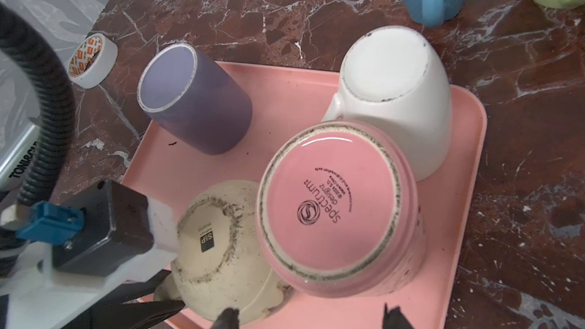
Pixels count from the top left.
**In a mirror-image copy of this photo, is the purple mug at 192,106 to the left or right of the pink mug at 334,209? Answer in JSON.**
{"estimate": "right"}

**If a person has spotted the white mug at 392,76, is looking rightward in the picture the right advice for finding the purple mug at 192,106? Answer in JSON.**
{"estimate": "no"}

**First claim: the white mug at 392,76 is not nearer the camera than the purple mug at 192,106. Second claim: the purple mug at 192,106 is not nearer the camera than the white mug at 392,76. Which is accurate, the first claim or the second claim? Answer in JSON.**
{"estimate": "the second claim"}

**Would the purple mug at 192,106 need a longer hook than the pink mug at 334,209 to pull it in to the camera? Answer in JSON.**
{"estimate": "yes"}

